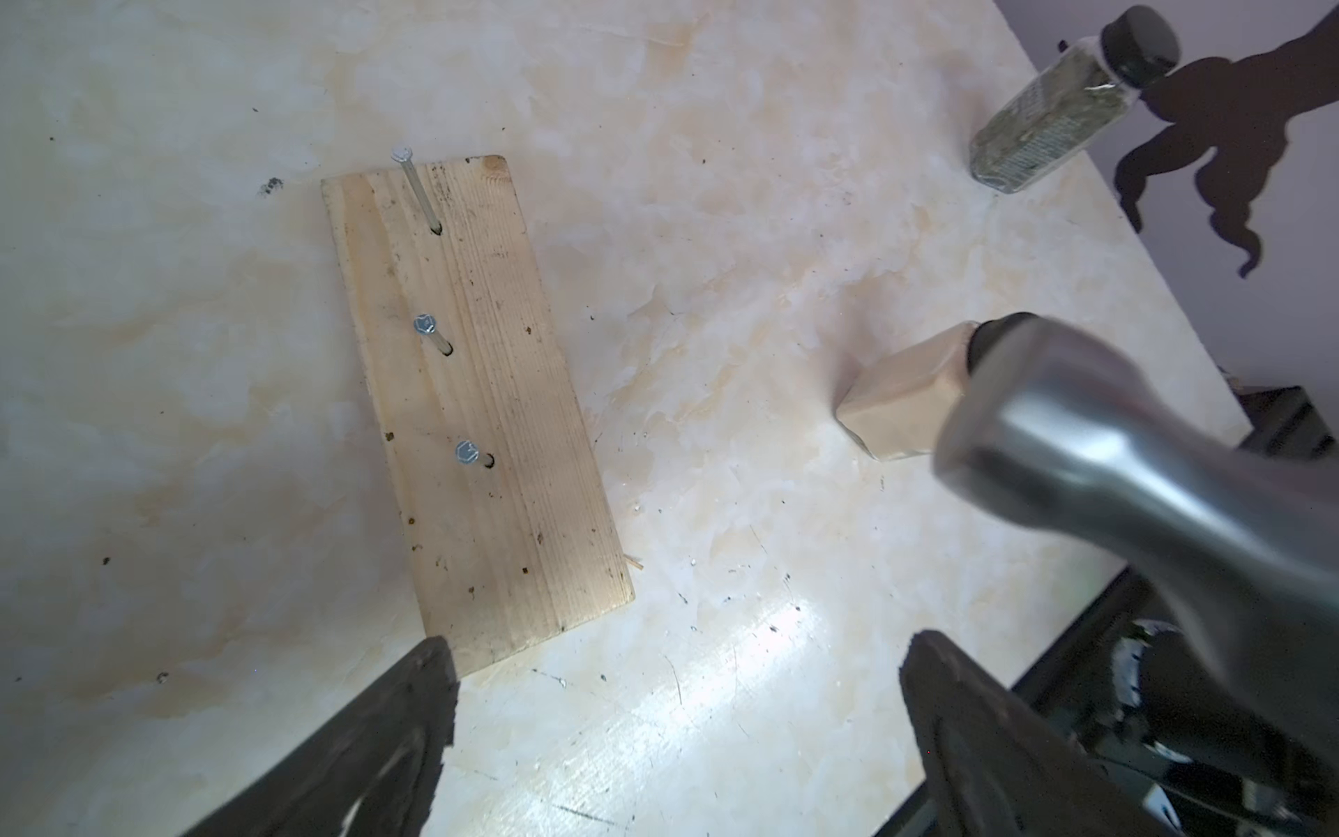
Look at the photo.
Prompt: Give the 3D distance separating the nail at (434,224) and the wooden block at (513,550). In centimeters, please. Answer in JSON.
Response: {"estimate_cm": 13.7}

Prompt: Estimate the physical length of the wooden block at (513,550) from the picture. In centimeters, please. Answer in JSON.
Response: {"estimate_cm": 16.8}

